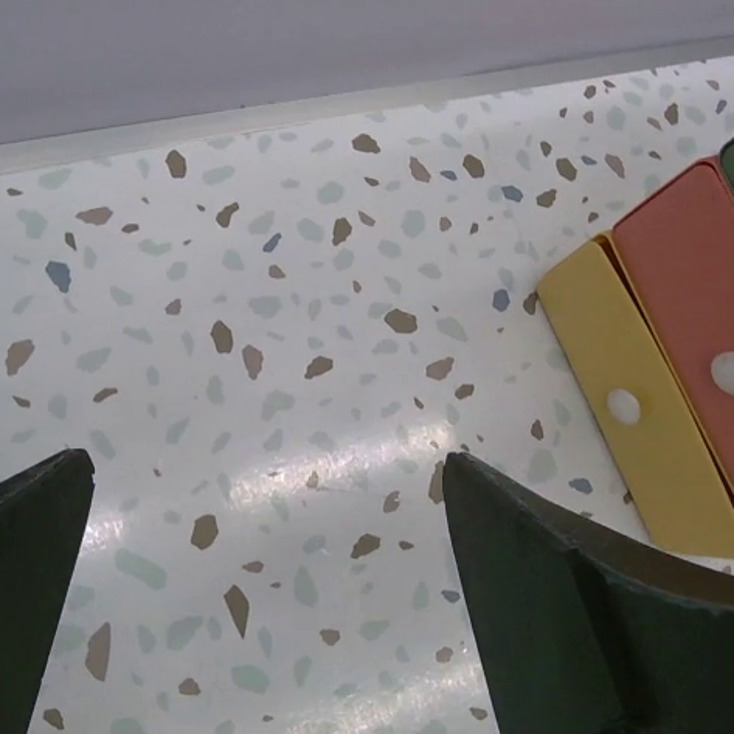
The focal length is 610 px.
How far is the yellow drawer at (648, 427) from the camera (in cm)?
33.4
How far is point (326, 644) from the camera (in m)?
0.33
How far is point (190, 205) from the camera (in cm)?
38.2
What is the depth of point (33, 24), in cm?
30.5
